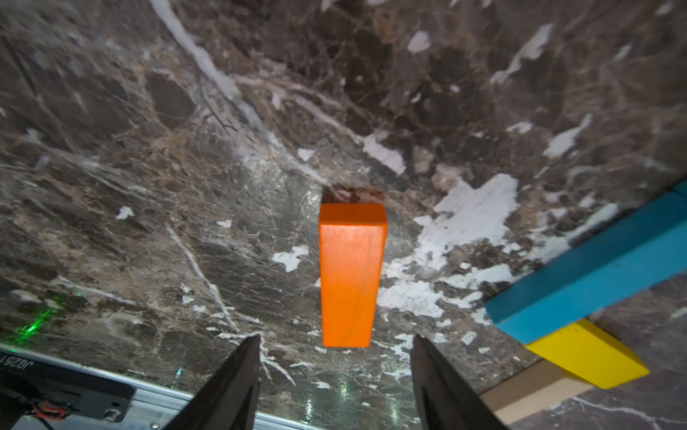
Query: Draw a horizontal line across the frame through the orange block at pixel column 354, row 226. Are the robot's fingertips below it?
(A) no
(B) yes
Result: (B) yes
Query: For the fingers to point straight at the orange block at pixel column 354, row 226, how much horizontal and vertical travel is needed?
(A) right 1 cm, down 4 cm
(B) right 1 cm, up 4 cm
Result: (B) right 1 cm, up 4 cm
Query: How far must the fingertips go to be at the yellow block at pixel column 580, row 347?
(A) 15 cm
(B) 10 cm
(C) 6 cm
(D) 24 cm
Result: (A) 15 cm
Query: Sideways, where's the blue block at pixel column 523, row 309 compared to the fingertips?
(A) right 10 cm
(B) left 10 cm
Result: (A) right 10 cm
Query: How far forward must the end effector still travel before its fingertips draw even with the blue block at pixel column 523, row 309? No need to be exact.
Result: 3 cm
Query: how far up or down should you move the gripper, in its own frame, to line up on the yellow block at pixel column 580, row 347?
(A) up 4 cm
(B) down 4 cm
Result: (B) down 4 cm
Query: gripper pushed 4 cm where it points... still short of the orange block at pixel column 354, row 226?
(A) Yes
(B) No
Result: (B) No
